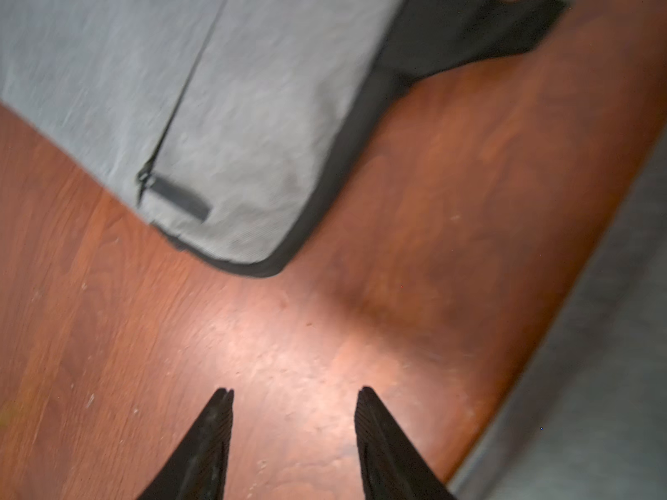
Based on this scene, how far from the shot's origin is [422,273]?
14.4 centimetres

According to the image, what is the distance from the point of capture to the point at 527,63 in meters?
0.14

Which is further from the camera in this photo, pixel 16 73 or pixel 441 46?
pixel 16 73

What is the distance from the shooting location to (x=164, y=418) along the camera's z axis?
6.66 inches

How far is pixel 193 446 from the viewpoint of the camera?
66 mm

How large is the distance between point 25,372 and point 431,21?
13.16 inches

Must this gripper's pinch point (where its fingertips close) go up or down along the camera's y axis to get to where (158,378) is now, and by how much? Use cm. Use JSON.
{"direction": "down", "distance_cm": 2.8}

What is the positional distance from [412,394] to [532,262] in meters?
0.08

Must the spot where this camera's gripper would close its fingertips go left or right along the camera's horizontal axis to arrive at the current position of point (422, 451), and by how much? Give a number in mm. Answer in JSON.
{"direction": "right", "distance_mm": 54}

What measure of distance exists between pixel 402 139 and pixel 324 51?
0.172ft

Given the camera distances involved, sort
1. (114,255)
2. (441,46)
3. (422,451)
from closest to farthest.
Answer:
(441,46) → (422,451) → (114,255)

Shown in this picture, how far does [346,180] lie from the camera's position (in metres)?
0.15

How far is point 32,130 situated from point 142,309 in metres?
0.15

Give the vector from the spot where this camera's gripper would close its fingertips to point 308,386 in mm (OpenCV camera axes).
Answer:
(-3, 20, 59)

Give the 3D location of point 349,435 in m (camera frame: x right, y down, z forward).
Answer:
(0.008, 0.092, 0.151)

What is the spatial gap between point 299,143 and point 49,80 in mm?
172

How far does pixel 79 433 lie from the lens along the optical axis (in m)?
0.18

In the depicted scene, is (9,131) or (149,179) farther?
(9,131)

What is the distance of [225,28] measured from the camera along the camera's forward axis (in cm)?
12.2

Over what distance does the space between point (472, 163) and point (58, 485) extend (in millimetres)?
336

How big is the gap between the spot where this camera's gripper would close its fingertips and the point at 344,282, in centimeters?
6.6

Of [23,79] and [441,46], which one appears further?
[23,79]

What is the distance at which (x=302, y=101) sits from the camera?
0.12 metres

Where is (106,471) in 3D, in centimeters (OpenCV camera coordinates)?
(-15.8, 14.4, 17.8)

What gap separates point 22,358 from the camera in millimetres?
187

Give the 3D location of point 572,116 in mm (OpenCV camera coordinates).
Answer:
(102, -54, 134)

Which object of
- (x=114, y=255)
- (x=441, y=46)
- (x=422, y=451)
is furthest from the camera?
(x=114, y=255)
